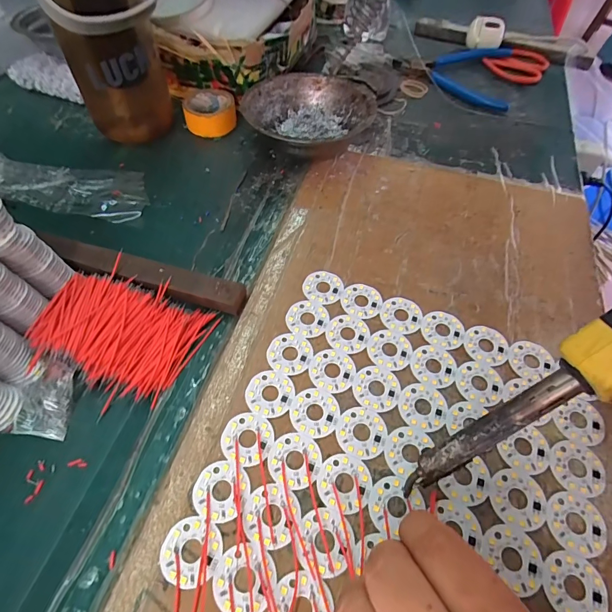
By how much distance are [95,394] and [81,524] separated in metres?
0.07

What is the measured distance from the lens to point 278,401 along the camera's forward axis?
242 millimetres

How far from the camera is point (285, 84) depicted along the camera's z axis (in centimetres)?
40.7

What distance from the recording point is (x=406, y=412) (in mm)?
241

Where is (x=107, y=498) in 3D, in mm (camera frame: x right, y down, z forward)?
(-111, 108, 216)

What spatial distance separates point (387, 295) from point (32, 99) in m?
0.46

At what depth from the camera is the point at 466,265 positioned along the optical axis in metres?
0.31

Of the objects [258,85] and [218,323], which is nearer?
[218,323]

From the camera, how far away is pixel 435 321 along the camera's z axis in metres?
0.28

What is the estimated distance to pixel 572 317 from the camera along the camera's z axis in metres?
0.29

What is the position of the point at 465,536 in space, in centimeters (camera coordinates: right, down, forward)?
(8.5, 12.3, 20.5)

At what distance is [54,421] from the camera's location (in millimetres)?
233

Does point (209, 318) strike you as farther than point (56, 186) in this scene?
No

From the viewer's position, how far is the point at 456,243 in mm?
329

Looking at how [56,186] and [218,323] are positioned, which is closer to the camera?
[218,323]

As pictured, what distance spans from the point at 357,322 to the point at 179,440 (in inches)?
5.52

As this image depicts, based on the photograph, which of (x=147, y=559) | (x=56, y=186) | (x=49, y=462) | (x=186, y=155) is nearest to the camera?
(x=147, y=559)

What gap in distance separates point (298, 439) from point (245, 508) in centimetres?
4.6

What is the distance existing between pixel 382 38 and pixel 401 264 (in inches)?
17.07

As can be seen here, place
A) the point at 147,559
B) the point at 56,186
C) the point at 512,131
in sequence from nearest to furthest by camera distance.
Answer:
the point at 147,559 → the point at 56,186 → the point at 512,131

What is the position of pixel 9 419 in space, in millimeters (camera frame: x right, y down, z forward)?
(-181, 69, 235)

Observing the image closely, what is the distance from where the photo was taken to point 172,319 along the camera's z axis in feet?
0.90

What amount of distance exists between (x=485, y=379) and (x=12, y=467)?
29.4 cm
